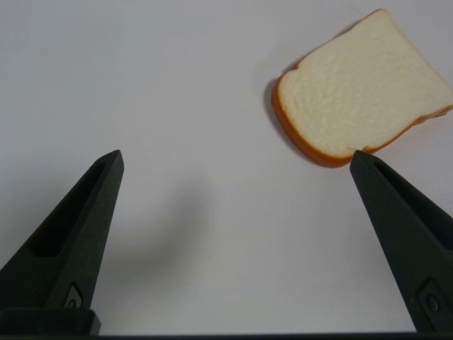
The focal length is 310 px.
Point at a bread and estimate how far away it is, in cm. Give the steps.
Location: (360, 89)
Edge pixels: (289, 140), (420, 55)
Size in the image = sqrt((420 - 289)**2 + (140 - 55)**2) = 156 px
True size ~ 13.6 cm
Depth = focal length * true size / size in the image = 310 * 13.6 / 156 = 27.0 cm
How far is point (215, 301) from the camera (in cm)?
24.9
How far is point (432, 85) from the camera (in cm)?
25.5
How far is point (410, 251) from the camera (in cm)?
8.4
